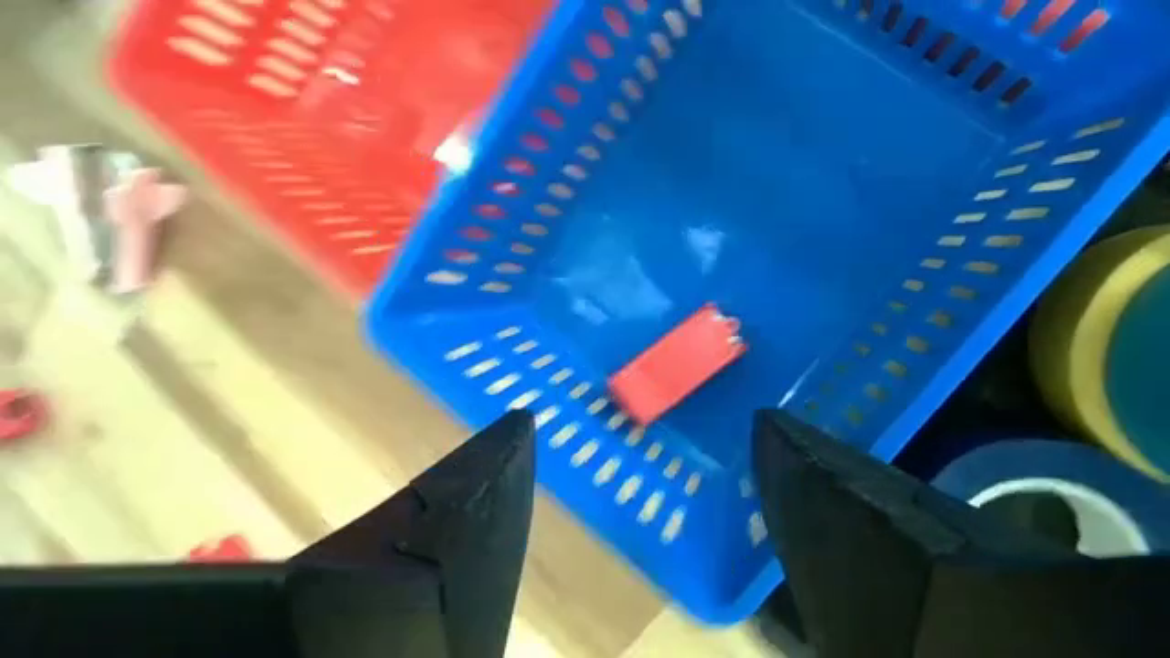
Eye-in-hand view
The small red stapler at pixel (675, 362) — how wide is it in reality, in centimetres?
1.6 cm
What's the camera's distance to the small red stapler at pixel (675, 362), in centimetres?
15.8 cm
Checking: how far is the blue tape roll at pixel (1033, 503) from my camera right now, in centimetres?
14.3 cm
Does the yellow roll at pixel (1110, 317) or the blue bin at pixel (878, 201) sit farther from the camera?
the blue bin
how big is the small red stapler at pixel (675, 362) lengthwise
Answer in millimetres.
40 mm
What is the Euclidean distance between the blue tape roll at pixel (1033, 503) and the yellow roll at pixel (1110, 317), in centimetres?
4.8 cm
